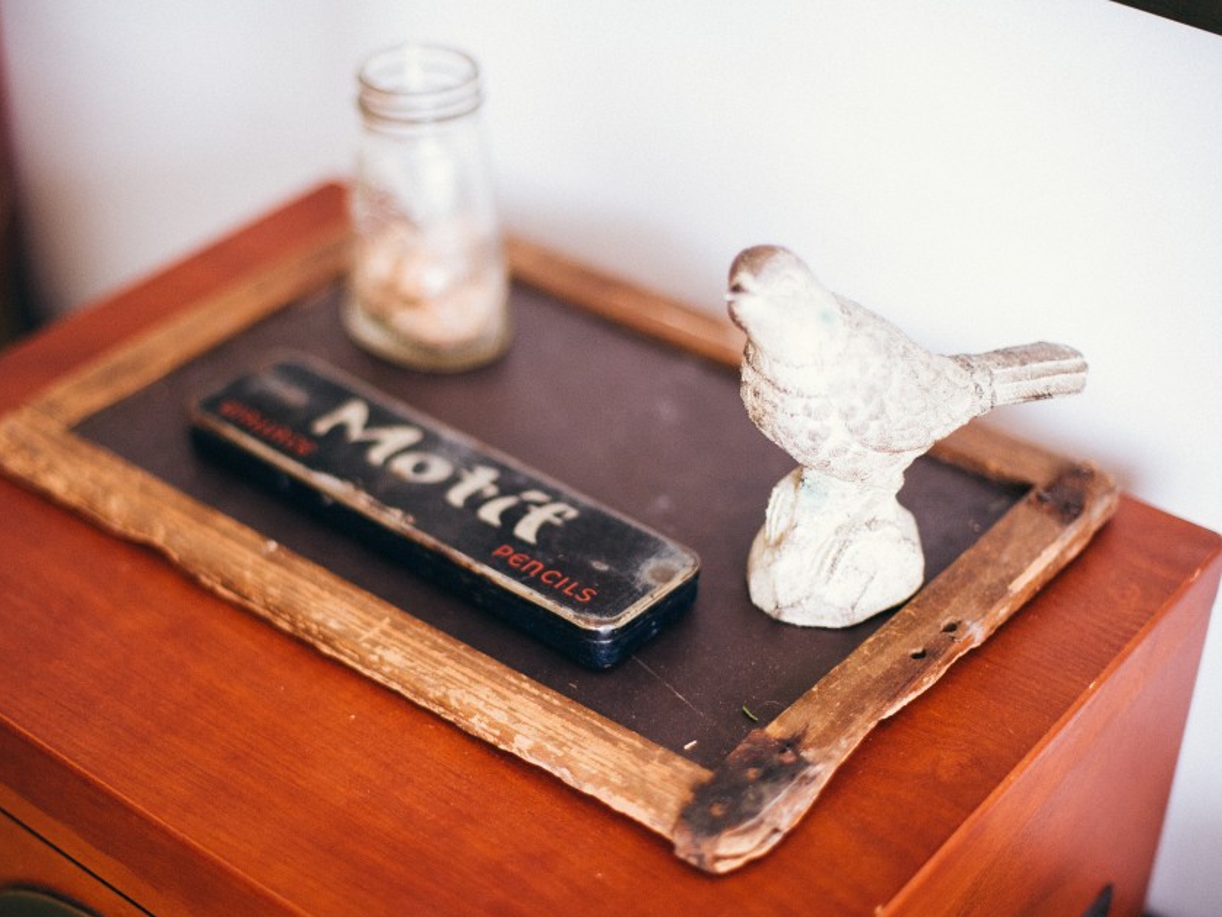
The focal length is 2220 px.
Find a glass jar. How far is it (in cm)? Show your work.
Pixel: (425, 216)
Endpoints: (416, 44), (434, 368)
Apparent size = sqrt((434 - 416)^2 + (368 - 44)^2) = 324 px
True size: about 11.9 cm
Depth = focal length * true size / apparent size = 2220 * 11.9 / 324 = 81.5 cm
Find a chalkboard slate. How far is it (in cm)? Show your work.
Pixel: (592, 446)
Endpoints: (88, 416), (927, 577)
Apparent size = sqrt((927 - 88)^2 + (577 - 416)^2) = 854 px
True size: about 30.0 cm
Depth = focal length * true size / apparent size = 2220 * 30.0 / 854 = 78.0 cm
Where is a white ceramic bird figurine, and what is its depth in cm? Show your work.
Pixel: (853, 434)
Endpoints: (829, 627), (870, 311)
Apparent size = sqrt((870 - 829)^2 + (627 - 311)^2) = 319 px
True size: about 9.6 cm
Depth = focal length * true size / apparent size = 2220 * 9.6 / 319 = 66.8 cm
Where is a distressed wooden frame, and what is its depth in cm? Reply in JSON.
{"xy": [502, 691], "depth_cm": 68.4}
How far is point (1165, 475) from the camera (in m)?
0.80
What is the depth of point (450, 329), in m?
0.82
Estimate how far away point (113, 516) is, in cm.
75.6
